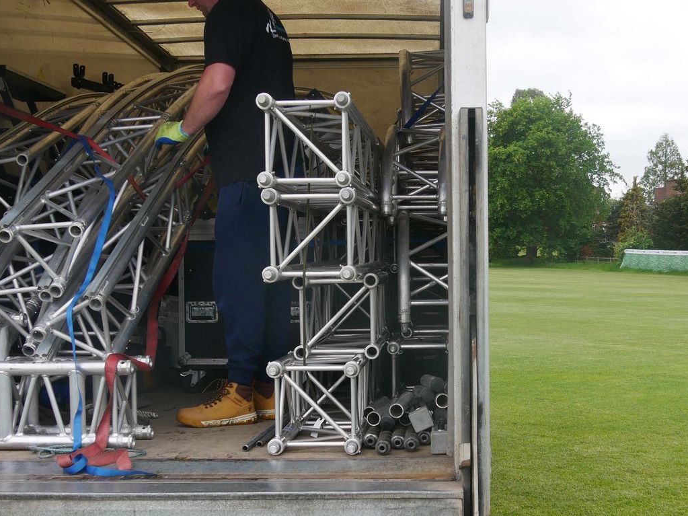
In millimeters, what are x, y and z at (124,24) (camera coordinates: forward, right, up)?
(6690, -1709, 1826)

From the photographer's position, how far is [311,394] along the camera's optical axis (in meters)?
4.52

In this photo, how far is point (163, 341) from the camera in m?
5.57

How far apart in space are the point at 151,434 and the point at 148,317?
3.14 ft

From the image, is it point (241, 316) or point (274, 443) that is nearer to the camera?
point (274, 443)

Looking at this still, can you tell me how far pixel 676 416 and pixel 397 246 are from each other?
2880mm

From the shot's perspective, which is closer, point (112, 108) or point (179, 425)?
point (179, 425)

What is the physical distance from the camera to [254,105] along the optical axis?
414cm

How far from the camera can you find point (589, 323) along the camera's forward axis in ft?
45.5

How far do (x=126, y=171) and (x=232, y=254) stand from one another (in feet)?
2.63

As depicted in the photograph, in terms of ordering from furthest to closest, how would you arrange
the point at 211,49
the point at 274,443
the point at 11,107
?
the point at 11,107
the point at 211,49
the point at 274,443

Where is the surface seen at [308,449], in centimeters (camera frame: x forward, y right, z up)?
(336, -14, -77)

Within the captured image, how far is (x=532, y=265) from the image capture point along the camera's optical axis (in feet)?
202

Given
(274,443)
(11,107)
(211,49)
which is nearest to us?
(274,443)

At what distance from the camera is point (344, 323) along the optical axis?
5.51 metres

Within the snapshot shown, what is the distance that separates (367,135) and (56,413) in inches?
87.0

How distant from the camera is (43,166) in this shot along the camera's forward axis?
16.8ft

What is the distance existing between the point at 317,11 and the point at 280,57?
6.87 ft

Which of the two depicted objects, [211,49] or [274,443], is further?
[211,49]

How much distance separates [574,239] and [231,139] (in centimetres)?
6486

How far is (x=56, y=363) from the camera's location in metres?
3.41

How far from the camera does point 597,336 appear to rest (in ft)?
38.7

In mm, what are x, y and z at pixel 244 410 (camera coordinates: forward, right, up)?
(4023, -469, -724)
